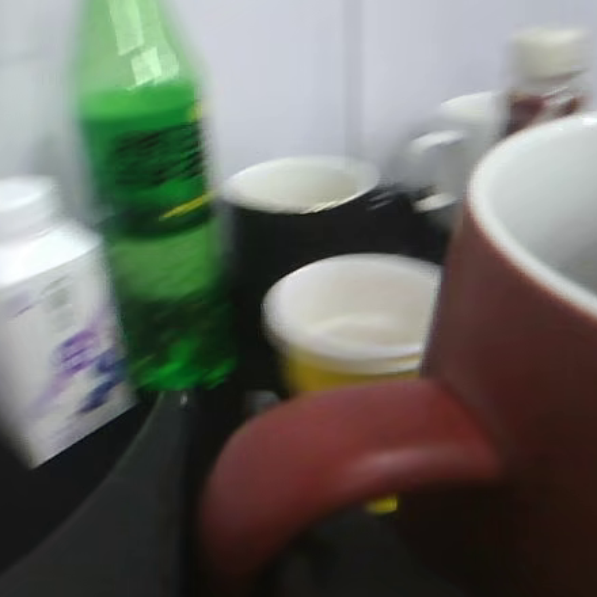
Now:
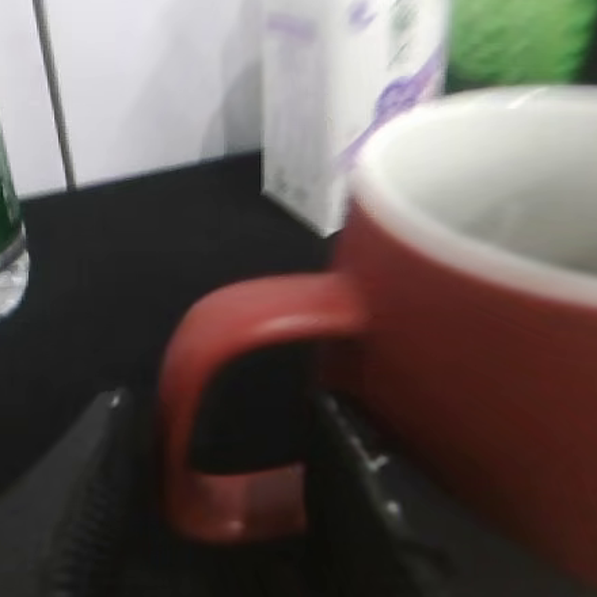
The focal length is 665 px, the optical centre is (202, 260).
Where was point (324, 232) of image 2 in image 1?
[35, 461]
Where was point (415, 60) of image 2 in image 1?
[80, 321]
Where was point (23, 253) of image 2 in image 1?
out of view
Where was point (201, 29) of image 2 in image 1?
out of view
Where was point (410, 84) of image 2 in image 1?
[78, 339]
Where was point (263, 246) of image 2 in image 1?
out of view
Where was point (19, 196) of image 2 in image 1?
out of view
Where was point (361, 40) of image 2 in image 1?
[24, 322]
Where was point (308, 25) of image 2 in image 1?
out of view
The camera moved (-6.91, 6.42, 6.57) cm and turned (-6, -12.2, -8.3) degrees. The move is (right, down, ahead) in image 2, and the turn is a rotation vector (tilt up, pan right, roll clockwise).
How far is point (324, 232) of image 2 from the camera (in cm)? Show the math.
In image 1: (35, 461)
Lens distortion: small
Without the rotation = (35, 461) rotated by (6, 12.2, 8.3) degrees = (161, 367)
Disparity in x = 161 - 324 = -163 px
Pixels from centre = 161 - 202 = -41 px
Depth = (focal length * move right - pixels from centre * move ahead) / disparity = (665 * (-6.91) - (-41) * 6.57) / (-163) = (-4595.15 - (-269.37)) / (-163) = -4325.78 / (-163) = 26.5 cm
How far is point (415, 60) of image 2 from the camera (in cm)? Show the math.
In image 1: (80, 321)
Lens distortion: small
Without the rotation = (80, 321) rotated by (6, 12.2, 8.3) degrees = (220, 243)
Disparity in x = 220 - 415 = -195 px
Pixels from centre = 220 - 202 = 18 px
Depth = (focal length * move right - pixels from centre * move ahead) / disparity = (665 * (-6.91) - 18 * 6.57) / (-195) = (-4595.15 - 118.26) / (-195) = -4713.41 / (-195) = 24.2 cm
